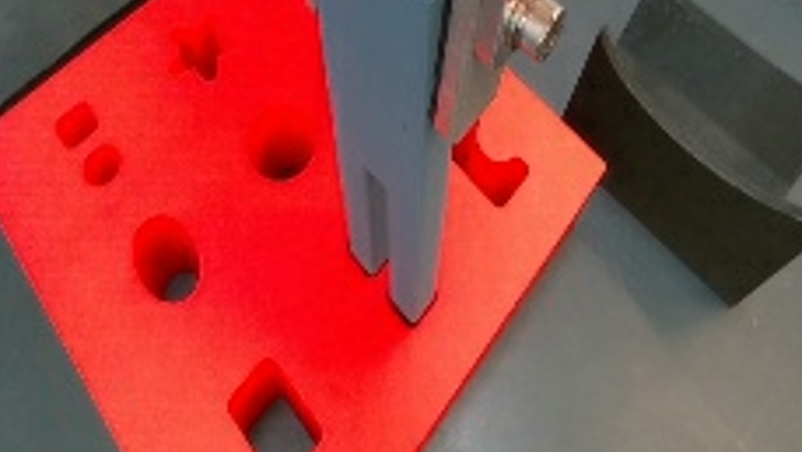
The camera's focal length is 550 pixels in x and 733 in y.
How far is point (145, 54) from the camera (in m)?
0.294
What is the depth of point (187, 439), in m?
0.215
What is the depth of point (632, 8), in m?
0.384
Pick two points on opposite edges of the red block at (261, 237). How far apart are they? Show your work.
Physical span ≈ 22.6 cm
Edges: (81, 57), (440, 416)
Span in the image = sqrt((440 - 81)^2 + (416 - 57)^2) = 508 px
